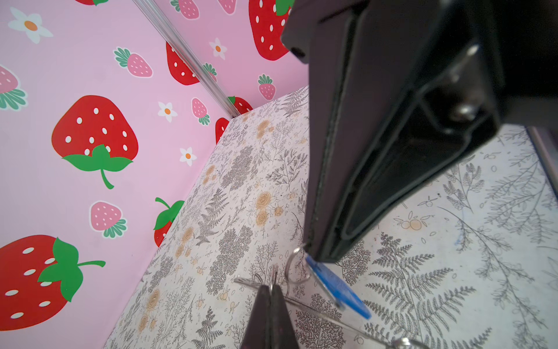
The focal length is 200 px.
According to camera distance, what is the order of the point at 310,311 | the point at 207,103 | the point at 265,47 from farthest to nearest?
the point at 207,103 → the point at 265,47 → the point at 310,311

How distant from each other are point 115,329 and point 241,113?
0.76m

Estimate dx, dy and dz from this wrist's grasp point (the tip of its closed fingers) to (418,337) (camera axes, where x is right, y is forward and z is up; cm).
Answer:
(14.0, 8.8, -8.4)

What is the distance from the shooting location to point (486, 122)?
6.6 cm

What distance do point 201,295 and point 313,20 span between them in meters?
0.41

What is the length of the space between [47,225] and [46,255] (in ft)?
0.20

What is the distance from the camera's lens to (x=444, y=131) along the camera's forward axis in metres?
0.07

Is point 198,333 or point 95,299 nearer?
point 198,333

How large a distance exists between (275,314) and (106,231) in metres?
0.61

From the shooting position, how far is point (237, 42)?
2.015 ft

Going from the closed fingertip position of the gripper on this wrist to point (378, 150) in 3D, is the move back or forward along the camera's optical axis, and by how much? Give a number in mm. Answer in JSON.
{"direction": "back", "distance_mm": 36}

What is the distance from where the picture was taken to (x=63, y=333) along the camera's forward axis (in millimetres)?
428

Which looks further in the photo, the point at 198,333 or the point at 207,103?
the point at 207,103

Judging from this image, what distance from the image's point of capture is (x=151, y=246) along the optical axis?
0.58 meters

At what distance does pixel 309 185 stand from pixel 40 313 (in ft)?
2.14

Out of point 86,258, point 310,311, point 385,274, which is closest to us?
point 385,274

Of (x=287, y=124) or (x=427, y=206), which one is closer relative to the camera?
(x=427, y=206)

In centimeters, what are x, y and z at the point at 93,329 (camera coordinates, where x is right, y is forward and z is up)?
(-42.5, 46.5, -32.8)

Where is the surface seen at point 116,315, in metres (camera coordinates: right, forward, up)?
(-0.396, 0.501, -0.317)

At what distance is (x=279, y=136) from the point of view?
0.52m

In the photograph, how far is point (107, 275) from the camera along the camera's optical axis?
495 mm

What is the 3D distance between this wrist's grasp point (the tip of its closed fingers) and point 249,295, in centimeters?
24.5

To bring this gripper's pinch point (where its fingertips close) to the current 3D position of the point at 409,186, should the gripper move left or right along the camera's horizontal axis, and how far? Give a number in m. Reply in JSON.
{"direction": "right", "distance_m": 0.055}

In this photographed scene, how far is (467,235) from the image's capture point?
7.99 inches

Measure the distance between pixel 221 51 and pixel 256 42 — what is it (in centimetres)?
13.9

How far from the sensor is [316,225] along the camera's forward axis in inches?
2.90

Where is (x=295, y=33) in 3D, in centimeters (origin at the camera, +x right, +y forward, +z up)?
(1.1, 8.3, 6.0)
